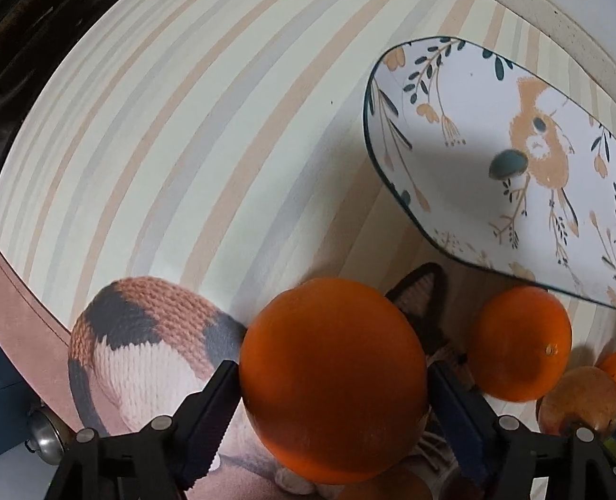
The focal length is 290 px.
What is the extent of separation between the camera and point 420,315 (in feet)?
0.48

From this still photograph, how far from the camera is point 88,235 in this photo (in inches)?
6.21

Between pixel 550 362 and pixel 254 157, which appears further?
pixel 254 157

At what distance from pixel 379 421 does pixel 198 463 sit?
58 millimetres

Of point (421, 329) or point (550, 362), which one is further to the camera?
point (421, 329)

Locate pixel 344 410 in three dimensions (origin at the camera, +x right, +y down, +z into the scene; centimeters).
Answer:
(1.1, 4.9, 7.9)

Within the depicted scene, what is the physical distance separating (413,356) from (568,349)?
97 millimetres

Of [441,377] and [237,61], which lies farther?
[237,61]

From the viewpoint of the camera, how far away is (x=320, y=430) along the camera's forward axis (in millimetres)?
78

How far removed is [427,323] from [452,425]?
0.08m

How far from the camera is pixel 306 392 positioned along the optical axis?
0.08 metres

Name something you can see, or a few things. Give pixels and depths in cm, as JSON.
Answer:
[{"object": "cat-print mat", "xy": [140, 343], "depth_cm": 14.9}]

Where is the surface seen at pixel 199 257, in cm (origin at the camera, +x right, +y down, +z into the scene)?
(-6.0, 0.3, 15.4)

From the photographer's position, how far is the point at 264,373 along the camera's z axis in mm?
89

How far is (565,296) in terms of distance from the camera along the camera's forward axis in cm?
14.5

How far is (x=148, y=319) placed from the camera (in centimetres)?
15.1

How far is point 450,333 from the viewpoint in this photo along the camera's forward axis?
5.74 inches

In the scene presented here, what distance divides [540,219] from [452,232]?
0.262ft
